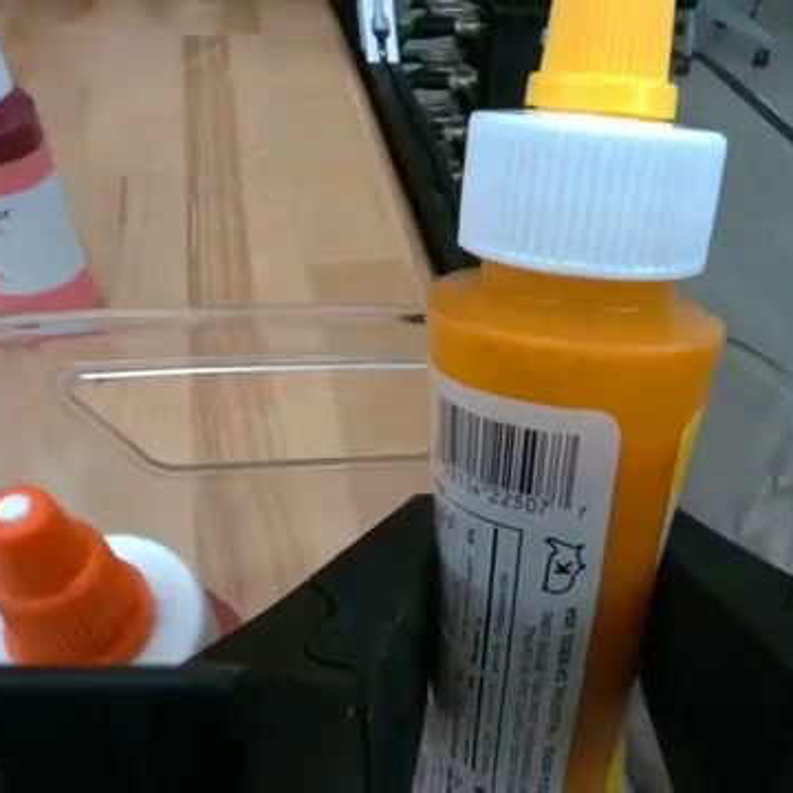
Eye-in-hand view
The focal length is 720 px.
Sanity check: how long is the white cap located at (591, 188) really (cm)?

I make the white cap located at (591, 188) about 2.6 cm.

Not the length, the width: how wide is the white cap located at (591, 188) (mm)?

Looks like 15 mm.

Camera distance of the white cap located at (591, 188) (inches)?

It's roughly 2.7 in from the lens.

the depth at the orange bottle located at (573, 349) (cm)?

Roughly 6.9 cm.

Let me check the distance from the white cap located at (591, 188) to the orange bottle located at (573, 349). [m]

The distance is about 0.016 m.

